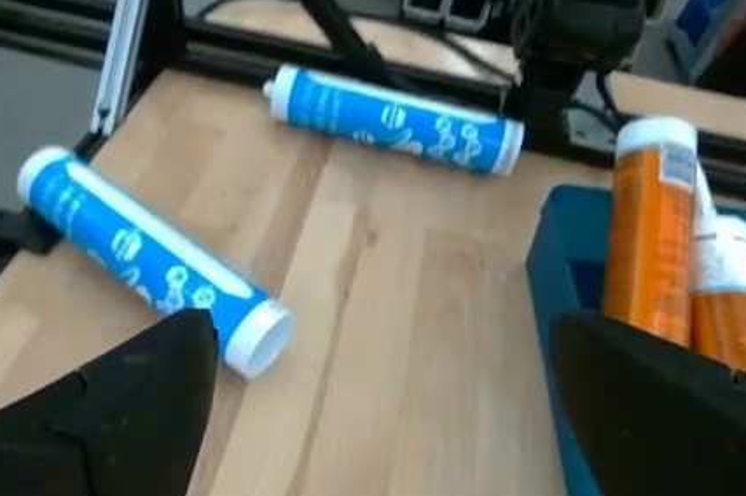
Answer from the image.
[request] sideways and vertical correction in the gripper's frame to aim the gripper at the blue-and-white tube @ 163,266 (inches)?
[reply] Move 4.3 in left and 3.6 in down.
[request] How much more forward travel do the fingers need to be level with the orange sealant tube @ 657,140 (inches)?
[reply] Estimated 10.3 in.
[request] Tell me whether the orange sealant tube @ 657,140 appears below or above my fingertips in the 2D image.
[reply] The orange sealant tube @ 657,140 appears above the fingertips in the 2D image.
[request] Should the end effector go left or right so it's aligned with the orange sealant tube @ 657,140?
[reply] Hmm, right.
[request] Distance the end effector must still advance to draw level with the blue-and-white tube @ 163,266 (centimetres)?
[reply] It's 21.8 cm.
